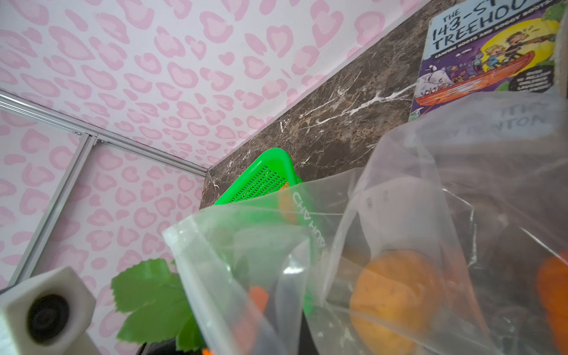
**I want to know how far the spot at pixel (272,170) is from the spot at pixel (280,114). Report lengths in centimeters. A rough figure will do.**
Roughly 24 centimeters.

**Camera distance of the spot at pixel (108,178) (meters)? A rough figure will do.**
Roughly 0.69 meters.

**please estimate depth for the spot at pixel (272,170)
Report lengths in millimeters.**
Roughly 398 millimeters.

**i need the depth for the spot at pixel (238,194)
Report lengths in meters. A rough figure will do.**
Roughly 0.45 meters.

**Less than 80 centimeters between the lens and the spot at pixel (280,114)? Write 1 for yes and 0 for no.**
1

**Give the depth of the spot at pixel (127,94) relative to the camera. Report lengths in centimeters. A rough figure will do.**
Roughly 57 centimeters.

